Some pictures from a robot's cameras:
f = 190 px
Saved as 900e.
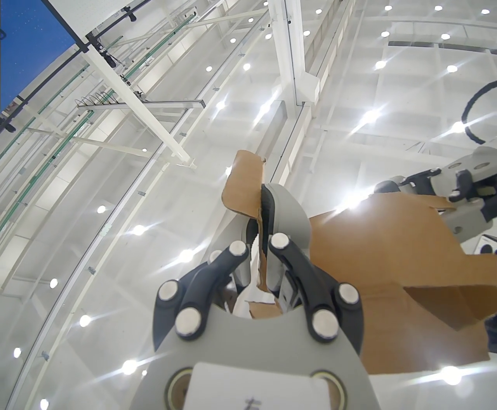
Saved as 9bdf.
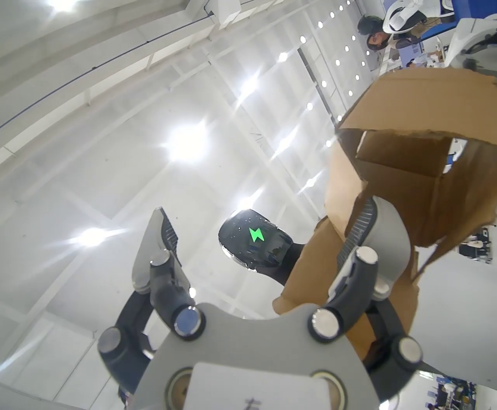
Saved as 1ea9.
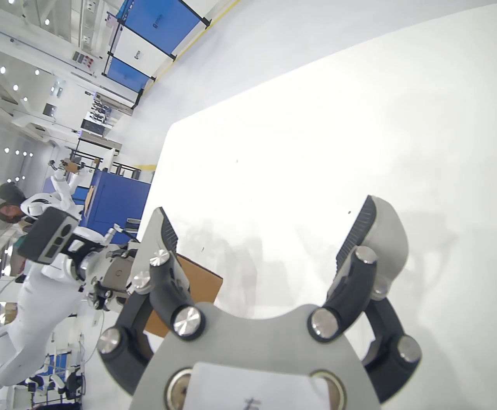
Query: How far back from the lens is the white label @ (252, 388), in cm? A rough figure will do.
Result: 4 cm
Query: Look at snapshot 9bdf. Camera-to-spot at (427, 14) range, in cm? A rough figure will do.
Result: 176 cm
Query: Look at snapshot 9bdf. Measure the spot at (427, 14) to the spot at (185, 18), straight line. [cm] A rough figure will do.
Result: 385 cm
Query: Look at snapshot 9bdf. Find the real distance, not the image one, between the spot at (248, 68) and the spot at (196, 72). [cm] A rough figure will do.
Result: 133 cm
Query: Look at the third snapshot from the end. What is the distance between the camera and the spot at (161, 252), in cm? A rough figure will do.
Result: 380 cm
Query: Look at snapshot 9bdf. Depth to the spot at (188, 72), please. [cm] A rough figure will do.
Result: 359 cm
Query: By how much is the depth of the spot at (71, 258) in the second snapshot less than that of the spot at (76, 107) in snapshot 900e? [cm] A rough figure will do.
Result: 167 cm
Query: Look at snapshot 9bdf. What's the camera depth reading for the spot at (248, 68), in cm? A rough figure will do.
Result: 432 cm
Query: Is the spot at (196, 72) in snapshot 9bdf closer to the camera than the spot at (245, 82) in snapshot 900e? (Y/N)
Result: Y
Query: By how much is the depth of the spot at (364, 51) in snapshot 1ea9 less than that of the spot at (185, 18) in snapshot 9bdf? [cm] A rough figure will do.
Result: 308 cm
